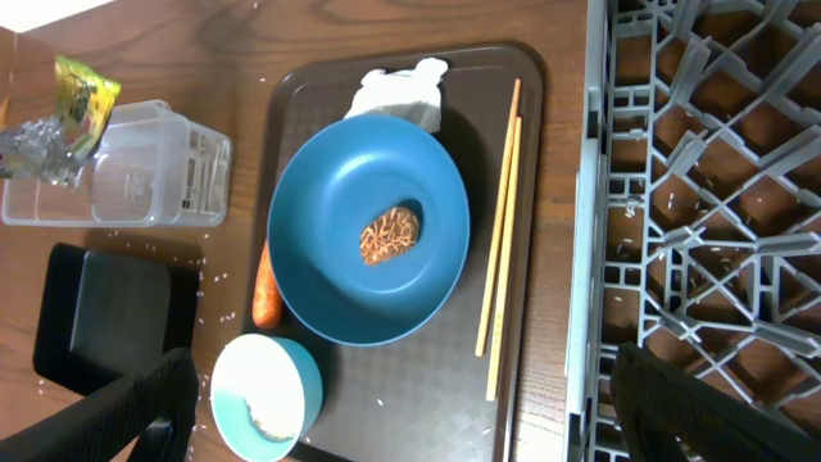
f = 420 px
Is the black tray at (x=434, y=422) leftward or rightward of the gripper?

Pretty sure it's right.

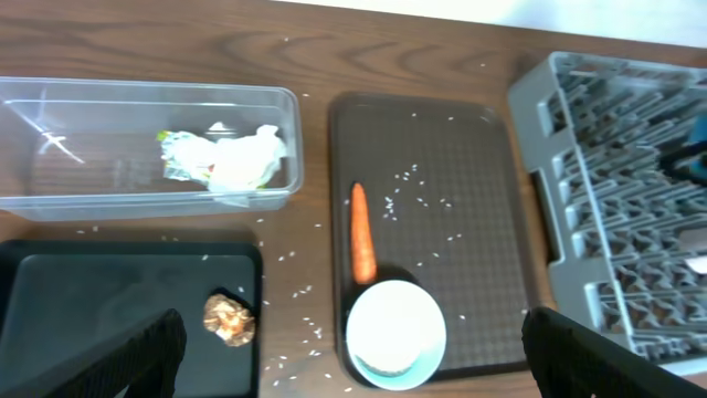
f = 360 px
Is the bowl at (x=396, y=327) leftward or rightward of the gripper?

Pretty sure it's right.

